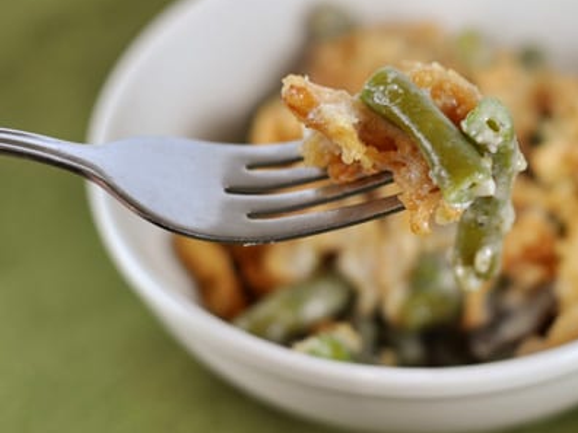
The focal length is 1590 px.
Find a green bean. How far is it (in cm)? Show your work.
Pixel: (494, 206)
Endpoints: (475, 287), (501, 102)
Size in pixels = √((501 - 475)² + (287 - 102)²) = 187 px
Real size ≈ 3.4 cm
Distance from the camera = focal length × real size / size in pixels = 1590 × 3.4 / 187 = 28.9 cm
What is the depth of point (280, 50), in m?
0.393
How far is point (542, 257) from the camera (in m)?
0.338
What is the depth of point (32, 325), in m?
0.349
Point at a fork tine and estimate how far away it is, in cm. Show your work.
Pixel: (321, 220)
Endpoints: (250, 233), (402, 204)
Size in pixels = √((402 - 250)² + (233 - 204)²) = 155 px
Real size ≈ 2.8 cm
Distance from the camera = focal length × real size / size in pixels = 1590 × 2.8 / 155 = 28.7 cm
